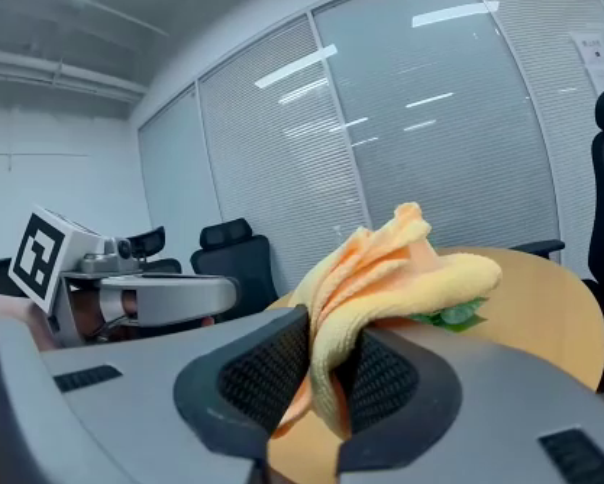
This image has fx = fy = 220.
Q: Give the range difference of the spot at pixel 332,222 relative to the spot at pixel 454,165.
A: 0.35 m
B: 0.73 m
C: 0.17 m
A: A
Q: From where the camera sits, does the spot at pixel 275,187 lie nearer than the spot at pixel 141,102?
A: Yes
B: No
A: A
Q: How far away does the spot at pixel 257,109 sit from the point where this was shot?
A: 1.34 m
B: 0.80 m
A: A
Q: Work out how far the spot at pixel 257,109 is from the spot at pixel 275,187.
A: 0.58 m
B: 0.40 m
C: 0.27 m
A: A
